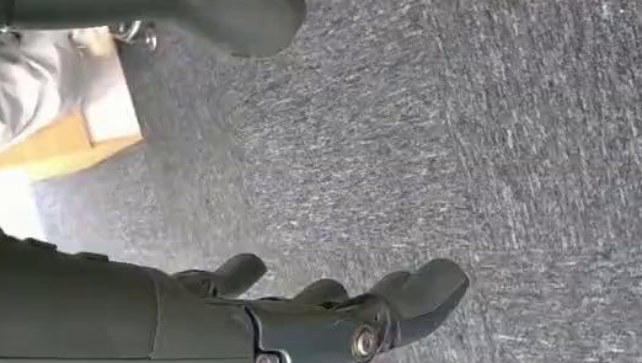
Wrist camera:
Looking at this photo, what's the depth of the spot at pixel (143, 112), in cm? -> The depth is 130.5 cm.
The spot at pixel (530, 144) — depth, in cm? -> I'd estimate 62.2 cm.
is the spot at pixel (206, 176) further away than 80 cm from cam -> yes
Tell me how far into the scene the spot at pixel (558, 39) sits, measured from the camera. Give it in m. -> Its depth is about 0.573 m.
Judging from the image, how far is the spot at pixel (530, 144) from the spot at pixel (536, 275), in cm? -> Best guess: 16.4 cm.
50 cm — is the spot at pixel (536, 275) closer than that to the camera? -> no
